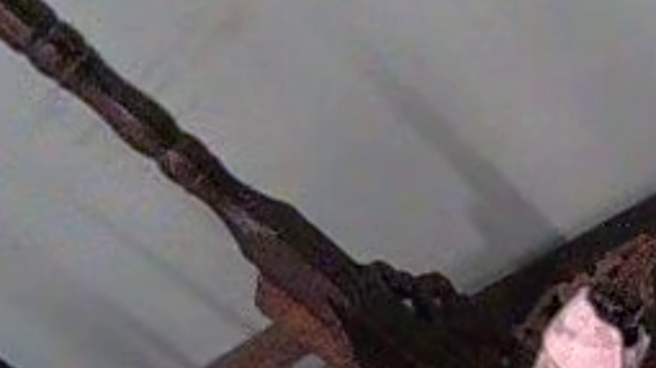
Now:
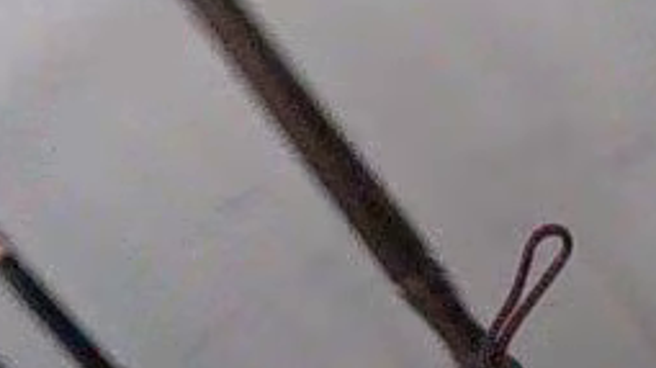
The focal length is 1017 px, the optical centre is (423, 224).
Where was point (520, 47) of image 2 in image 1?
out of view
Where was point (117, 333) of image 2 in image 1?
out of view
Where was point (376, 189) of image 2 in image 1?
out of view
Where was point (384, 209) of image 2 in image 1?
out of view
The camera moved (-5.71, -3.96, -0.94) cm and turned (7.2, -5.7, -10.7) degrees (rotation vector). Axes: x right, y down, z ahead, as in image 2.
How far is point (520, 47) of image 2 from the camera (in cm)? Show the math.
In image 1: out of view, so can't triangulate
Depth ≈ 35.0 cm
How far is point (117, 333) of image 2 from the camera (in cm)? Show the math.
In image 1: out of view, so can't triangulate
Depth ≈ 49.2 cm
